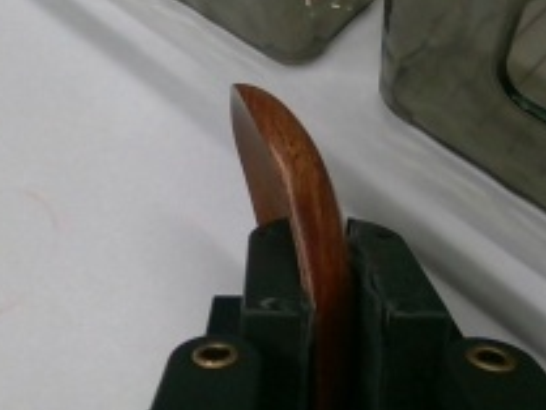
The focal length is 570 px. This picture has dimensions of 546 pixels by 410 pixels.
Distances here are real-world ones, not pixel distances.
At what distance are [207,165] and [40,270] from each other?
53 millimetres

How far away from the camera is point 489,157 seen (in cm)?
13.9

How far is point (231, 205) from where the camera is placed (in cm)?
15.1

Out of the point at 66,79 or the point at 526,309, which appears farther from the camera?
the point at 66,79

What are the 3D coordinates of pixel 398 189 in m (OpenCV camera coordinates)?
(0.032, -0.004, 0.147)

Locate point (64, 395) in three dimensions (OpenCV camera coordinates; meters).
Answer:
(-0.050, 0.045, 0.133)

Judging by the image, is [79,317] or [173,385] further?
[79,317]

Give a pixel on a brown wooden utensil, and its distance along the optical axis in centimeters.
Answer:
(291, 189), 8.8 centimeters

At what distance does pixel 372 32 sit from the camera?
17.3 cm

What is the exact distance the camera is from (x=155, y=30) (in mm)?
186

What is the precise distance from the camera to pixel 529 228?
0.138 m

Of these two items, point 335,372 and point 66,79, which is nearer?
point 335,372

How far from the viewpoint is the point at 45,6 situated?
0.655 ft

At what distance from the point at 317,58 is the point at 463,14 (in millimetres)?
63

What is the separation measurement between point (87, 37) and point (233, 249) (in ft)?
0.313

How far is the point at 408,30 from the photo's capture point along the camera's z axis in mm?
130

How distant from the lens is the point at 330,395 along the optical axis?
0.262ft
